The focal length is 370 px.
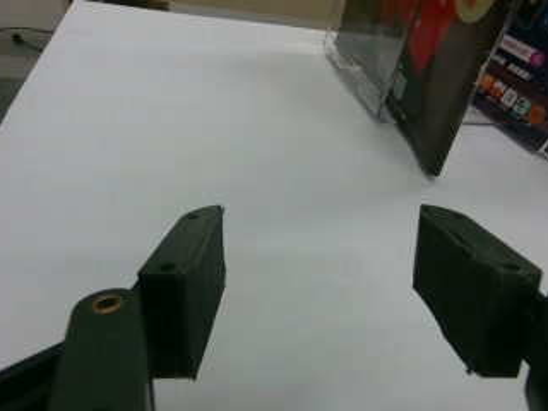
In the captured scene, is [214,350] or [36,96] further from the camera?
[36,96]

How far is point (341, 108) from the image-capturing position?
0.316 metres

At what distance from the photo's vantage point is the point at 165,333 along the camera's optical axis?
74 mm

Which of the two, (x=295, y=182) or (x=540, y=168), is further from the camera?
(x=540, y=168)

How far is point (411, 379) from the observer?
15.2cm

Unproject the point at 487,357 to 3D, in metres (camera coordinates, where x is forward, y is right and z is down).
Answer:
(0.073, 0.044, 0.031)

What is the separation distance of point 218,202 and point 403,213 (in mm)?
113

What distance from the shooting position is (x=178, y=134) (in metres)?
0.251

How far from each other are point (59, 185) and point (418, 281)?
7.27 inches

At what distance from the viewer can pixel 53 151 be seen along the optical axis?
8.62 inches

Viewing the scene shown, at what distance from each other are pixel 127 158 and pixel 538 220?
27.2 cm

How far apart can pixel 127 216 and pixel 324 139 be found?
150mm

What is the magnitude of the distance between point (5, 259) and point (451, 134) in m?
0.249

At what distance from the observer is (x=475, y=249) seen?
77 mm

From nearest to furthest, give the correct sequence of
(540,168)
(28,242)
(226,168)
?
(28,242), (226,168), (540,168)

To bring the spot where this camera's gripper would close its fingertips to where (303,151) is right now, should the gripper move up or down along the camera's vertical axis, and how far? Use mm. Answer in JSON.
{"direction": "up", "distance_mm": 45}

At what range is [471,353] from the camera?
0.076 metres

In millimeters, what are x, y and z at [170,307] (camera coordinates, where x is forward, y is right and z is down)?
(72, -20, 19)

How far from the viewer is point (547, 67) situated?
0.289 metres

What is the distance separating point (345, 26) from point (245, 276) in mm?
294

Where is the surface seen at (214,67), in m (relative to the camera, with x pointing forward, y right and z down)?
(0.334, -0.052, -0.123)

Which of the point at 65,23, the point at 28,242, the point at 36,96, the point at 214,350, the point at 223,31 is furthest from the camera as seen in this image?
the point at 223,31

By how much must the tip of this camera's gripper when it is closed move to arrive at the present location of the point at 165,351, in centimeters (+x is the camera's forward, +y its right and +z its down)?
(-3.8, -3.6, 2.2)

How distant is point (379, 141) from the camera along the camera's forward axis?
286 millimetres

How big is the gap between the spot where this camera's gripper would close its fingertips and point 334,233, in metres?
0.095

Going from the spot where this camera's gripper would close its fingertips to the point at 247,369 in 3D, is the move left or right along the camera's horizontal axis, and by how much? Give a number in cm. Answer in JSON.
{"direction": "left", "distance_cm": 2.5}

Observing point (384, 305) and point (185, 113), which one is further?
point (185, 113)
